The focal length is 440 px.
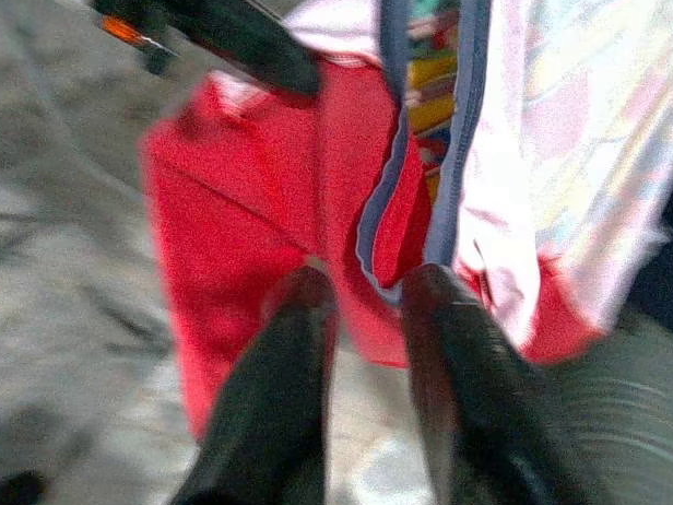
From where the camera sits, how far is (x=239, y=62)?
200 mm

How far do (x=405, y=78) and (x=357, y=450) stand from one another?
2.386 feet

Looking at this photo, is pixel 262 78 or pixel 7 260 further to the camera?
pixel 7 260

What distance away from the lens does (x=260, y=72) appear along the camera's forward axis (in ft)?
0.678

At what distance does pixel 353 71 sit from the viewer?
0.719 feet

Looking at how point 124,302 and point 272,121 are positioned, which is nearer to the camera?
point 272,121

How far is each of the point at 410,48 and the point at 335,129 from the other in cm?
5.2

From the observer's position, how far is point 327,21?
0.205 meters

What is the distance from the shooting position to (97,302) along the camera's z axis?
0.864 metres

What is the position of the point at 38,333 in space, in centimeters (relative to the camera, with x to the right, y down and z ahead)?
(-55.5, 15.2, 81.7)

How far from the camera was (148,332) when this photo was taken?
2.774 feet

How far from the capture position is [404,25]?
0.679 ft

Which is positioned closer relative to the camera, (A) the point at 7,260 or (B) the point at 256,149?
(B) the point at 256,149

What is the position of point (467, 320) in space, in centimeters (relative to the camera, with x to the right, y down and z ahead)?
(2.1, 1.1, 7.0)

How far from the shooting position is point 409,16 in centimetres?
20.6

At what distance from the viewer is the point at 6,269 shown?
86.7 centimetres

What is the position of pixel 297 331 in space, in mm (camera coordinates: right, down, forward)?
(-6, 12, 69)

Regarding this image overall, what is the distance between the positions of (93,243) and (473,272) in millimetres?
955

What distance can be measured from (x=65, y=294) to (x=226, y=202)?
0.777 m

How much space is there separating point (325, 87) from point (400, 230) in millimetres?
82

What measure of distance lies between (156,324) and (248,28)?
30.41 inches
